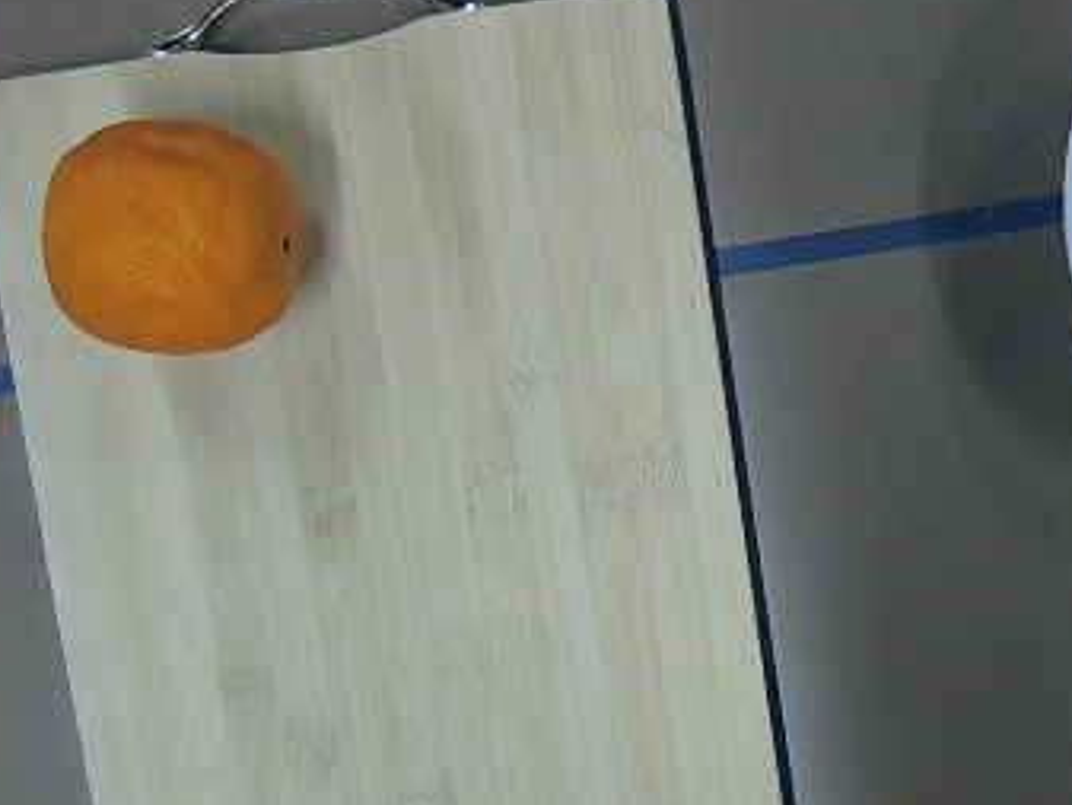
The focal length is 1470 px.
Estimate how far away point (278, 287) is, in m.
0.470
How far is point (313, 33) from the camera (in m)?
0.503
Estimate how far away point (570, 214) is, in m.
0.504
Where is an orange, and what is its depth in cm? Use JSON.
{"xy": [173, 221], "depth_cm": 44.1}
